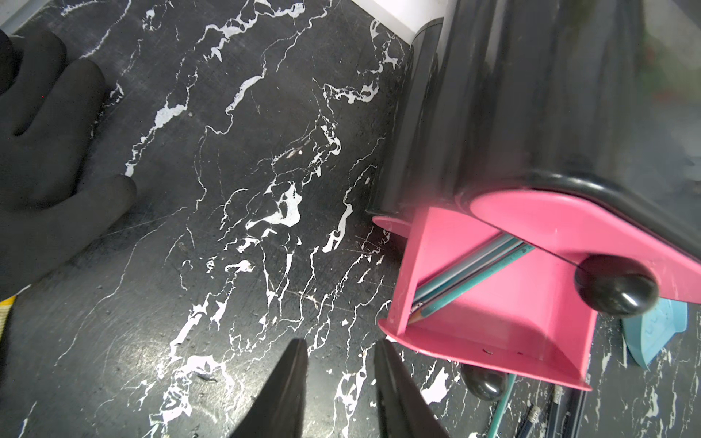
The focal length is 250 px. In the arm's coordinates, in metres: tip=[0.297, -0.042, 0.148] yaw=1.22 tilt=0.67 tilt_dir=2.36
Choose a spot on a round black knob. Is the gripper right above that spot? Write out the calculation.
Round black knob: at (614, 283)
Going straight down, the gripper lands at: (294, 292)
Gap right in the image ≈ 0.136 m
Gap up in the image ≈ 0.021 m
Image right, in the arm's axes = (cos(yaw), sin(yaw)) = (cos(1.22), sin(1.22)) = (0.344, 0.939)
Image up, in the arm's axes = (-sin(yaw), cos(yaw)) = (-0.939, 0.344)
Move = gap right * image right + gap up * image up = 0.136 * (0.344, 0.939) + 0.021 * (-0.939, 0.344) = (0.027, 0.135) m
Goal = tip + move = (0.297, -0.042) + (0.027, 0.135) = (0.324, 0.093) m
Length of the move = sqrt(0.027^2 + 0.135^2) = 0.138 m
Lined up (within 0.02 m)? 0.138 >= 0.02, so no
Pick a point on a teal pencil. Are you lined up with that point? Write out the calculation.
Teal pencil: at (512, 259)
Going straight down, the gripper lands at: (294, 292)
Gap right in the image ≈ 0.160 m
Gap up in the image ≈ 0.030 m
Image right, in the arm's axes = (cos(yaw), sin(yaw)) = (cos(1.22), sin(1.22)) = (0.344, 0.939)
Image up, in the arm's axes = (-sin(yaw), cos(yaw)) = (-0.939, 0.344)
Move = gap right * image right + gap up * image up = 0.160 * (0.344, 0.939) + 0.030 * (-0.939, 0.344) = (0.027, 0.161) m
Goal = tip + move = (0.297, -0.042) + (0.027, 0.161) = (0.324, 0.119) m
Length of the move = sqrt(0.027^2 + 0.161^2) = 0.163 m
Lined up (within 0.02 m)? 0.163 >= 0.02, so no
